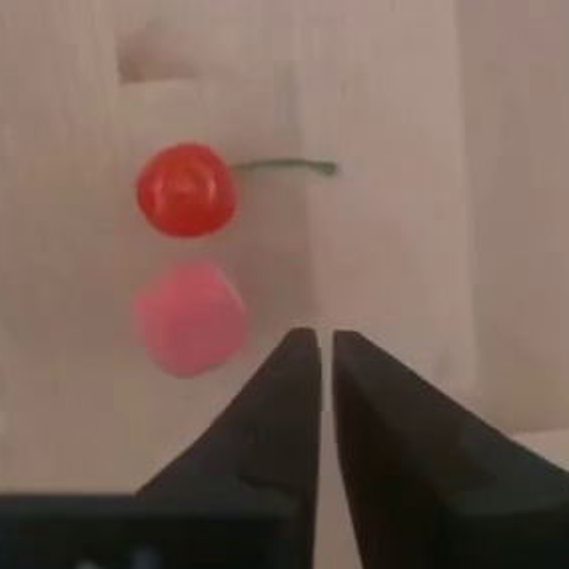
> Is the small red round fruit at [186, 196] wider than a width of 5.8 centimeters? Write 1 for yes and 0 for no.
0
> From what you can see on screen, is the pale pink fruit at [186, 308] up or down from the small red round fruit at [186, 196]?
down
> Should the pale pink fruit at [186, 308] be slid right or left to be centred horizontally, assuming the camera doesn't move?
right
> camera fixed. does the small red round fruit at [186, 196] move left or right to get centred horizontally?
right
